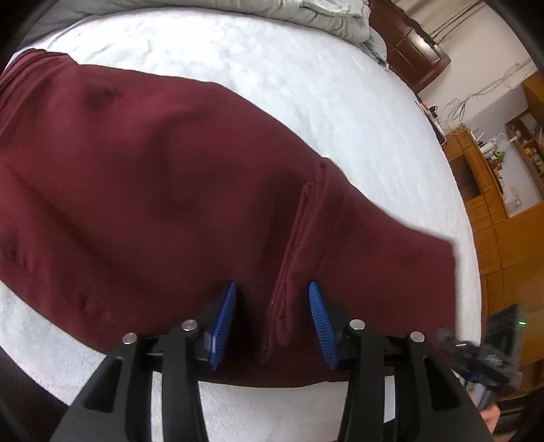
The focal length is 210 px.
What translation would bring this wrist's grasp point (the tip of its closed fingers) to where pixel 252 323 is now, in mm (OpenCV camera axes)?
(-11, 19, -13)

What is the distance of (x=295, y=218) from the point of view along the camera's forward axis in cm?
13.8

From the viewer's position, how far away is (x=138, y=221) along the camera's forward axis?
0.331 feet

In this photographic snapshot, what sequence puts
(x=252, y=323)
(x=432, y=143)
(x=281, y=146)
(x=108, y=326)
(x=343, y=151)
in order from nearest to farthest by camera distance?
(x=108, y=326), (x=252, y=323), (x=281, y=146), (x=343, y=151), (x=432, y=143)

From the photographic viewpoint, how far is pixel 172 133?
0.387ft

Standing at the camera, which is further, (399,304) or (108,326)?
(399,304)

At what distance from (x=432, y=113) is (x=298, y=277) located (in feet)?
7.271

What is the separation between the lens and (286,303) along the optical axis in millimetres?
120

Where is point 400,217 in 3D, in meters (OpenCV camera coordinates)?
(0.184, -0.023, 0.265)

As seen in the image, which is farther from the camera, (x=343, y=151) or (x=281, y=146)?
(x=343, y=151)

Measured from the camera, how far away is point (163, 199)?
11.0 cm

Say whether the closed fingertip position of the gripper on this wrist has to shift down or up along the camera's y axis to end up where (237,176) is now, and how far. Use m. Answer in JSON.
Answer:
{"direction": "up", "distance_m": 0.070}

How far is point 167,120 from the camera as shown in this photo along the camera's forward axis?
117mm

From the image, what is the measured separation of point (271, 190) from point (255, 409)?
151 millimetres

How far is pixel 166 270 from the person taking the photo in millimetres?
102

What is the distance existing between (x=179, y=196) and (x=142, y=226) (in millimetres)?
28

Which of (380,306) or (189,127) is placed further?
(380,306)

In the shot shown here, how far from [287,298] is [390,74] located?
151.2 centimetres

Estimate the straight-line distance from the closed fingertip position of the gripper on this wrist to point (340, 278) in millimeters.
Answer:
51

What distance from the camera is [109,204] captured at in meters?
0.094

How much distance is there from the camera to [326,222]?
140 mm

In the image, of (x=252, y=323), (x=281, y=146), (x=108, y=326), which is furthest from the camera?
(x=281, y=146)

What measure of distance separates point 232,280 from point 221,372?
5.7 centimetres

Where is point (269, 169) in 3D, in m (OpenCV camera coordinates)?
(-0.001, -0.042, 0.136)

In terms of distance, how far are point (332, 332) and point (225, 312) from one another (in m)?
0.044

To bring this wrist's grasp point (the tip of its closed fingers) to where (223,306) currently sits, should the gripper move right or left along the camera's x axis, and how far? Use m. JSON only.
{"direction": "left", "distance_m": 0.021}

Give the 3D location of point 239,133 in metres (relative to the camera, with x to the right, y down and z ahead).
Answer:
(-0.023, -0.072, 0.138)
